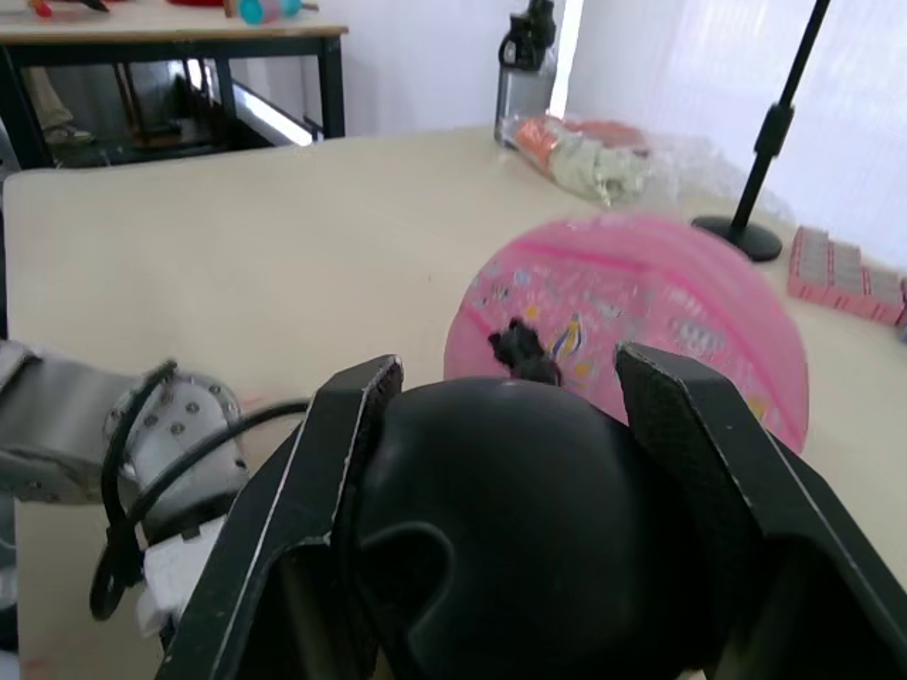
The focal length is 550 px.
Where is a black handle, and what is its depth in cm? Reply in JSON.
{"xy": [519, 523], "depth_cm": 6.3}
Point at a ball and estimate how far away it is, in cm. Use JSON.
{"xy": [668, 303], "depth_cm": 21.6}
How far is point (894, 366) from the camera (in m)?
0.466
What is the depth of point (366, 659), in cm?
6.6
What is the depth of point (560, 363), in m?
0.220
